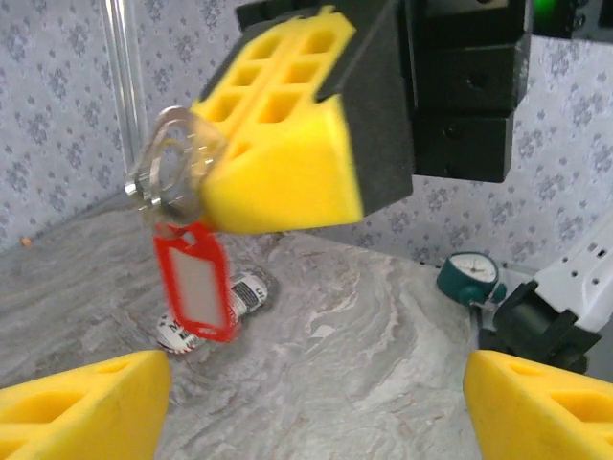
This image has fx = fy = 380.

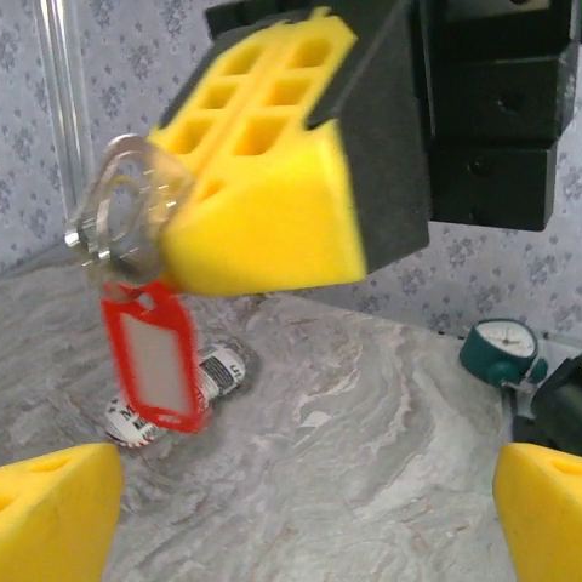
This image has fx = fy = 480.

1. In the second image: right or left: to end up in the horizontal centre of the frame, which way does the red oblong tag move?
Right
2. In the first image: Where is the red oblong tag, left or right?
Left
